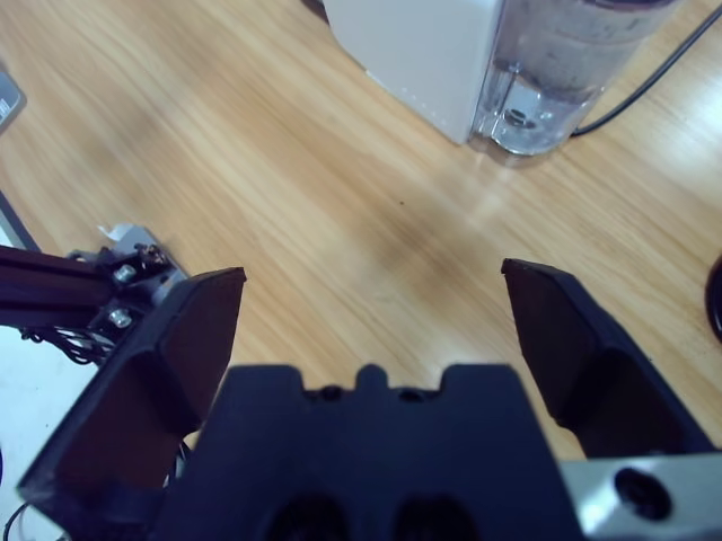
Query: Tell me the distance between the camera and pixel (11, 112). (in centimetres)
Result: 39.0
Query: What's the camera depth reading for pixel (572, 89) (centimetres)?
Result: 19.6
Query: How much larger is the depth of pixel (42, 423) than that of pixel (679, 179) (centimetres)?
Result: 6.2
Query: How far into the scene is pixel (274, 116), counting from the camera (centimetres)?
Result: 34.3
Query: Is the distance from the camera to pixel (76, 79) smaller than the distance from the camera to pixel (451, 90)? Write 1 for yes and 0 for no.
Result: 0
